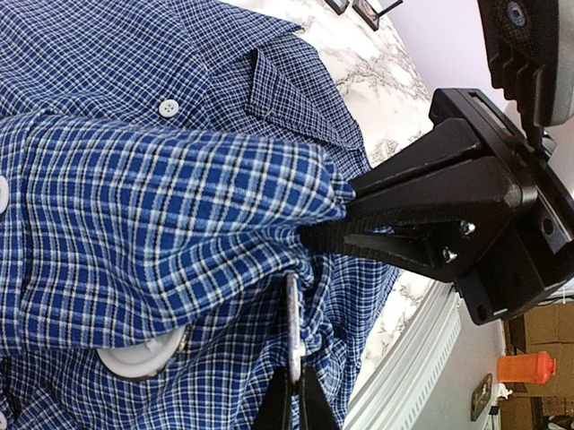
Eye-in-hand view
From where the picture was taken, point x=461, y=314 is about 47.5 cm away.
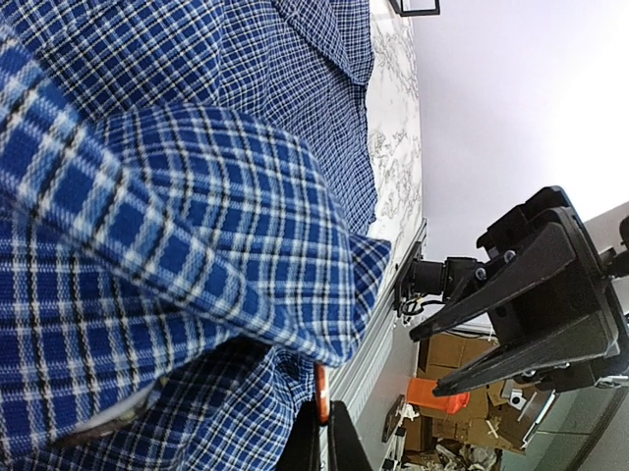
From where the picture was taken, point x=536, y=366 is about 10.4 cm away.
